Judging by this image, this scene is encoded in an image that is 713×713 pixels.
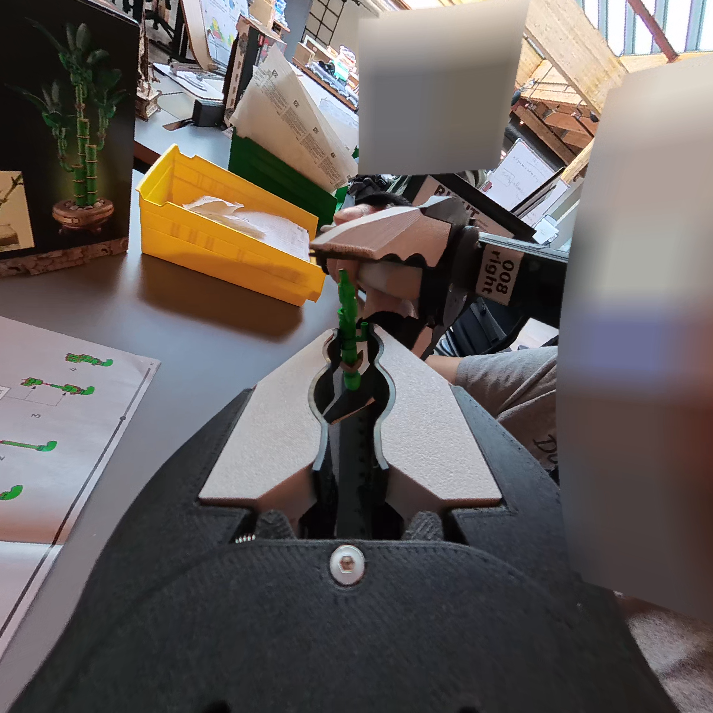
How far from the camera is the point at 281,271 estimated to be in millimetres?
512

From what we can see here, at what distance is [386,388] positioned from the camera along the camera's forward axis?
98 mm

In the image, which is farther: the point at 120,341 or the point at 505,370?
the point at 505,370

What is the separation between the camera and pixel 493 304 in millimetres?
1581

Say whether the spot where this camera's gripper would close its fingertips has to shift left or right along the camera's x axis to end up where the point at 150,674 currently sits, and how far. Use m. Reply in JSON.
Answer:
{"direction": "left", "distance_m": 0.027}

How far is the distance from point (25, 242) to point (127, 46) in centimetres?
22.7

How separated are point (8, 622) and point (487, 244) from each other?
1.347ft

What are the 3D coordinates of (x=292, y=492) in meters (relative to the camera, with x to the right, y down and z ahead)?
(-0.015, 0.031, 0.068)

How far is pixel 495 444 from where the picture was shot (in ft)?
0.248

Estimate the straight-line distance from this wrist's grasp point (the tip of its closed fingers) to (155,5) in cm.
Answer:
566.6

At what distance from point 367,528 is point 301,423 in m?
0.319

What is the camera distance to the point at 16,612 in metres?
0.198

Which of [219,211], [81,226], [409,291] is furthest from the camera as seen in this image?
[219,211]

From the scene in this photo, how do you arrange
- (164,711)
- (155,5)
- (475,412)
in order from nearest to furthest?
(164,711) < (475,412) < (155,5)

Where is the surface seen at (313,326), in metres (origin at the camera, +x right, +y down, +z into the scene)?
(-0.082, -0.057, 0.572)

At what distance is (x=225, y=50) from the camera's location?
0.993m

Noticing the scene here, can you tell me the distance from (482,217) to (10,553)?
714 mm

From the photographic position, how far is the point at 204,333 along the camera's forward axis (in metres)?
0.425

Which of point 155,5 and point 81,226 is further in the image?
point 155,5

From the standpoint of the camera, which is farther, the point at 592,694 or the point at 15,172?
the point at 15,172

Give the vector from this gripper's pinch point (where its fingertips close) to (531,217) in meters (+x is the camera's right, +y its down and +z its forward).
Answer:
(2.094, -1.652, 3.431)

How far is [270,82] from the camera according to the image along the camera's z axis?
0.599 metres

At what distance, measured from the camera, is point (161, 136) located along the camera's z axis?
2.284 feet

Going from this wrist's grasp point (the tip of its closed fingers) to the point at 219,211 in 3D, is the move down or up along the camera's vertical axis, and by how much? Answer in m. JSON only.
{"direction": "up", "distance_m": 0.241}

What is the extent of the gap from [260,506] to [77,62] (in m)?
0.430

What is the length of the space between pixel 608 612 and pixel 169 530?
7.8 cm

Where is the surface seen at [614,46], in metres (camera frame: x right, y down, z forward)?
(4.175, -5.024, 4.849)
